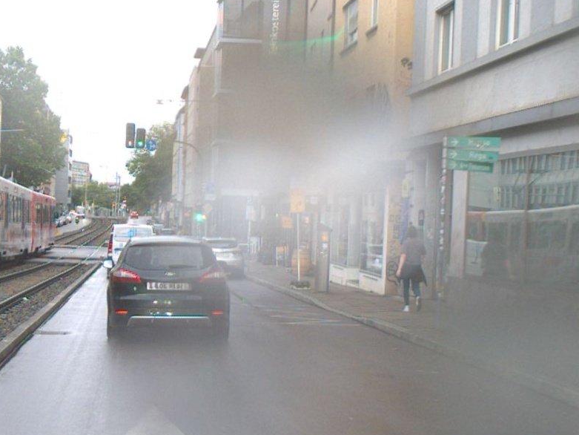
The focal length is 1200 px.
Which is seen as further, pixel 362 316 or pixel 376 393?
pixel 362 316

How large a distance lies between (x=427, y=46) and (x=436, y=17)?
854 millimetres

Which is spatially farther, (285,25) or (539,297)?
(285,25)

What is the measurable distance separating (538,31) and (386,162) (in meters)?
10.7

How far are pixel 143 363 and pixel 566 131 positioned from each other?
754 centimetres

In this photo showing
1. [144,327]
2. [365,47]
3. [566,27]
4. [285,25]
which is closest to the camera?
[144,327]

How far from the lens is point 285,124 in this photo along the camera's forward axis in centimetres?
5241

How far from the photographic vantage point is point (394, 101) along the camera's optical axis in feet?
101

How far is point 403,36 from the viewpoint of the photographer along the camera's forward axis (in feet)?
101

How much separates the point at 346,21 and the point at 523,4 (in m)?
18.3

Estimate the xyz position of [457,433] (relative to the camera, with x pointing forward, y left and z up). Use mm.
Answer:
(10004, -1370, -1687)

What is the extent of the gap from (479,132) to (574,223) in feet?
13.8

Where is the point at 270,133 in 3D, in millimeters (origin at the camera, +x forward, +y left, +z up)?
(51795, 803, 3468)

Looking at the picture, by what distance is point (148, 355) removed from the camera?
15528 millimetres

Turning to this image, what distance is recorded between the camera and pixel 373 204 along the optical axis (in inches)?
1337

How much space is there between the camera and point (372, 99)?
34.8 m

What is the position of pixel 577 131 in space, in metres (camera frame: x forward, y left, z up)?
(17.90, -4.16, 1.19)

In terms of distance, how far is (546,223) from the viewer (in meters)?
18.9

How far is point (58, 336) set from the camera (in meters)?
18.4

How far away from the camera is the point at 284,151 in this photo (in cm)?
5390

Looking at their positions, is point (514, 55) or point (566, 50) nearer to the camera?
point (566, 50)

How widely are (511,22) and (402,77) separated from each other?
28.6ft

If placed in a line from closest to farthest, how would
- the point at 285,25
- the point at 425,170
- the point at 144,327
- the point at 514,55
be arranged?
the point at 144,327
the point at 514,55
the point at 425,170
the point at 285,25
